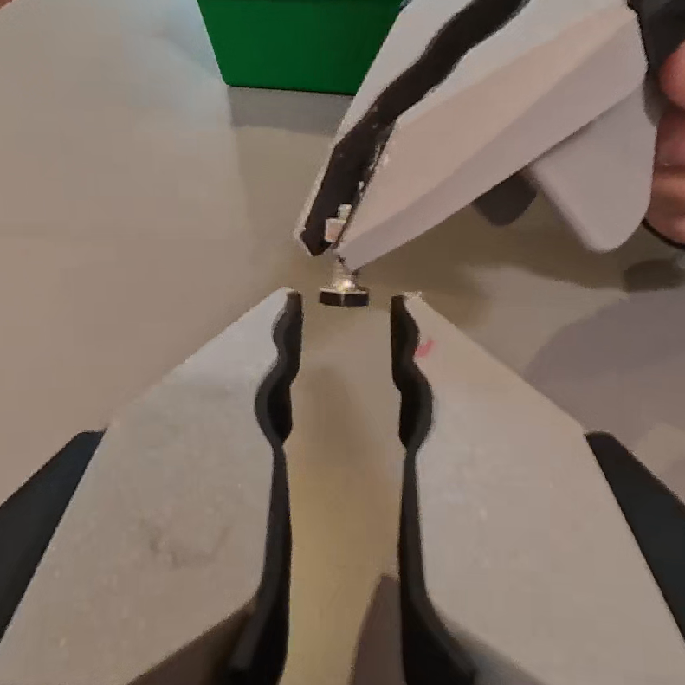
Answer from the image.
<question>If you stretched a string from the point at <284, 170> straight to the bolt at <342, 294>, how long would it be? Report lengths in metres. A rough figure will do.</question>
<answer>Somewhere around 0.19 metres.</answer>
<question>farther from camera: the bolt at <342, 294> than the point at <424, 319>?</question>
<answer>yes</answer>
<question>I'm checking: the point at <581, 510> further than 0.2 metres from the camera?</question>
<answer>no</answer>
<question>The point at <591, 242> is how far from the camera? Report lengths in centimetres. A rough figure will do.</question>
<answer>16 centimetres.</answer>
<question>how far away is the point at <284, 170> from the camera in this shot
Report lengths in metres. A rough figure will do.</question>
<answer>It's about 0.32 metres away.</answer>
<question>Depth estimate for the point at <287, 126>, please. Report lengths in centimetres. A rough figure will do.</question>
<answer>It's about 35 centimetres away.</answer>
